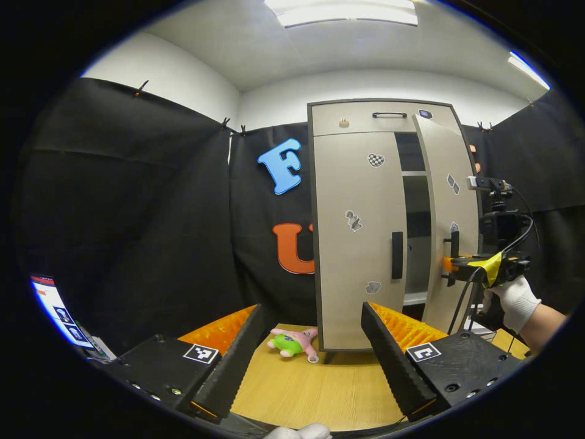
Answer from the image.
Tell me how far into the scene the beige shoe cabinet at pixel <355, 119> sits, measured from the camera. (in cm) Return JSON. -> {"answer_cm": 49.9}
What's the depth of the black upright handle at pixel <397, 255> in this frame, in cm? Return JSON. -> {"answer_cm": 45.4}
dist the beige shoe cabinet at pixel <355, 119> to the black upright handle at pixel <397, 255>, in cm? Return JSON. -> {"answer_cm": 46.8}
Need depth of the spot at <404, 176> from the camera. (in cm) Return JSON. -> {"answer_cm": 47.4}
depth from camera for the spot at <236, 294>
(in cm) Return JSON. -> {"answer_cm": 100.0}
Which is further into the scene, the spot at <352, 92> or the spot at <172, 195>? Return JSON. -> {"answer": "spot at <352, 92>"}
The spot at <172, 195> to the spot at <244, 138>, how far, in cm? Return JSON. -> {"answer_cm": 58.8}
Give me the range from the camera to the spot at <364, 92>. (in cm) Return JSON. -> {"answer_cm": 118.0}
